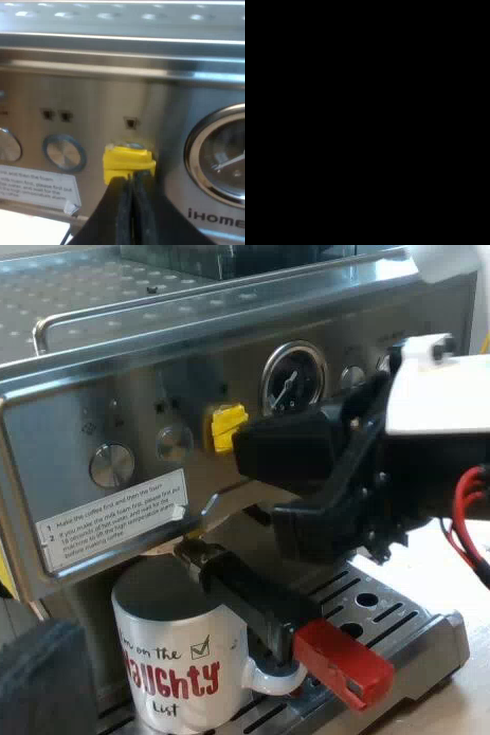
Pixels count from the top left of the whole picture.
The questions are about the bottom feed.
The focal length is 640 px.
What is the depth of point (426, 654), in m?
0.494
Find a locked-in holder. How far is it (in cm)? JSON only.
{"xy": [254, 594], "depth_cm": 31.6}
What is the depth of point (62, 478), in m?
0.259
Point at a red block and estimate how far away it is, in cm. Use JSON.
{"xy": [344, 660], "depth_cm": 28.1}
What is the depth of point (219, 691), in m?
0.415
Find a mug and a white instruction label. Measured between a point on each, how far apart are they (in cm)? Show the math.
Mug: pixel (170, 658), depth ≈ 38.9 cm
White instruction label: pixel (111, 522), depth ≈ 28.3 cm
Offset across the image ≈ 8.3 cm
Depth offset = 38.9 − 28.3 = 10.6 cm
Straight-line distance = √(offset across the image² + depth offset²) = √(8.3² + 10.6²) = 13.5 cm
